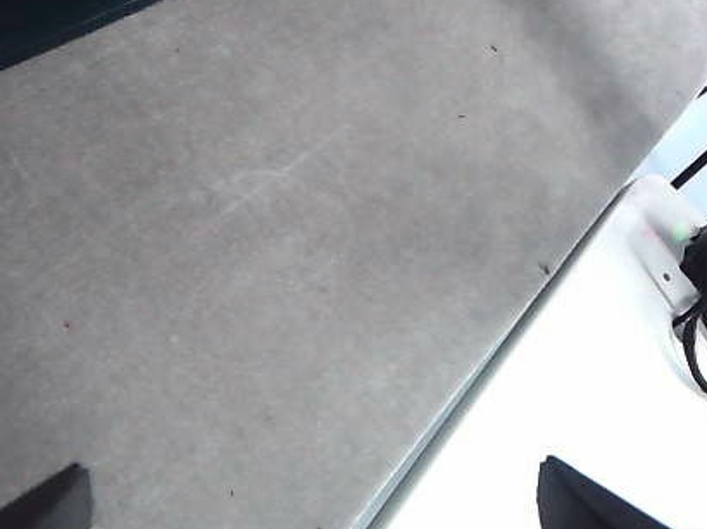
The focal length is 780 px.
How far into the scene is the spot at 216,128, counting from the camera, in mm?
395
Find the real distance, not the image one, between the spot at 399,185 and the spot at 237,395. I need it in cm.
16.3
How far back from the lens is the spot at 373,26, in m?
0.487
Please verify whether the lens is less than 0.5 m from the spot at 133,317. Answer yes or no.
yes
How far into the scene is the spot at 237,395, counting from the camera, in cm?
34.2
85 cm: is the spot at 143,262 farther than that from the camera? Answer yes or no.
no
